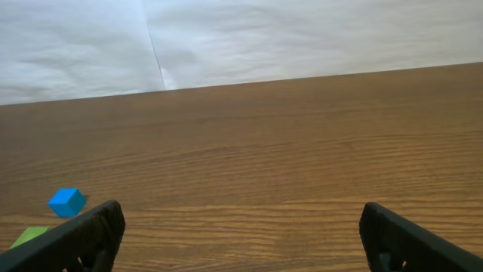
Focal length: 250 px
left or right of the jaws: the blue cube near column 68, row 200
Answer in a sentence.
From the hand's current position, the blue cube near column 68, row 200 is to the left.
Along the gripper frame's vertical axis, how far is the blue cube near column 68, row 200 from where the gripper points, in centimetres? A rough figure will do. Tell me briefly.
You'd move 14 centimetres down.
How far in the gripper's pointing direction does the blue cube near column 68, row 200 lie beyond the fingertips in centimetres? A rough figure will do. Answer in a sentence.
The remaining forward travel before the fingers are even with the blue cube near column 68, row 200 is 16 centimetres.
